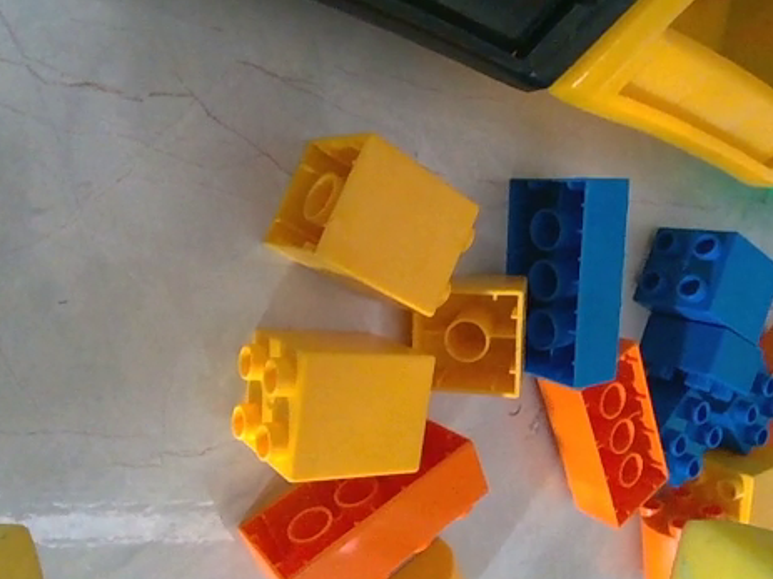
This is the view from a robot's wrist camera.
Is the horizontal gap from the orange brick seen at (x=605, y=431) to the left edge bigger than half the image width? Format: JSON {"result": "yes"}
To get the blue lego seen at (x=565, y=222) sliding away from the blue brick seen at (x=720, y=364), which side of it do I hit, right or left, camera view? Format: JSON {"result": "right"}
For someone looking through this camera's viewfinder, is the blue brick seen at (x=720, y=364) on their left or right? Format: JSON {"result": "right"}
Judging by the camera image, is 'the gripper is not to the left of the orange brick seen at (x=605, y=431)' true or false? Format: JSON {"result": "false"}
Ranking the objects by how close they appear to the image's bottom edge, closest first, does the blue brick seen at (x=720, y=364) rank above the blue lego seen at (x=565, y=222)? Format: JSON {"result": "yes"}
